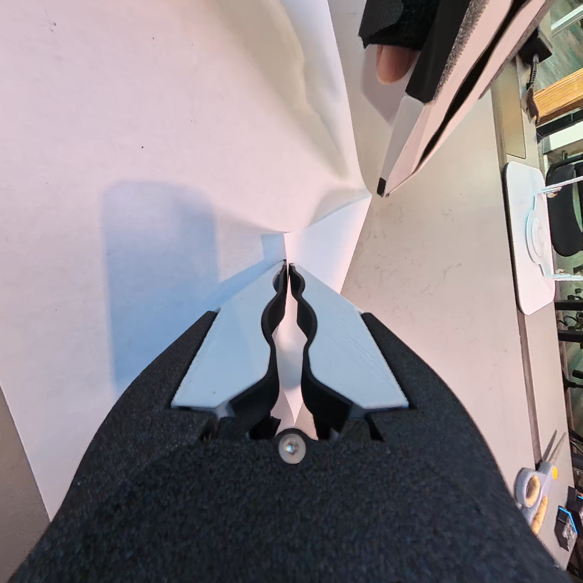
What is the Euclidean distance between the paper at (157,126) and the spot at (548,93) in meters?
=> 2.735 m
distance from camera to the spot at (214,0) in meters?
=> 0.138 m
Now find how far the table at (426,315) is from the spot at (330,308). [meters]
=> 0.178 m
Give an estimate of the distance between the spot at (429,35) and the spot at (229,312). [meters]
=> 0.139 m
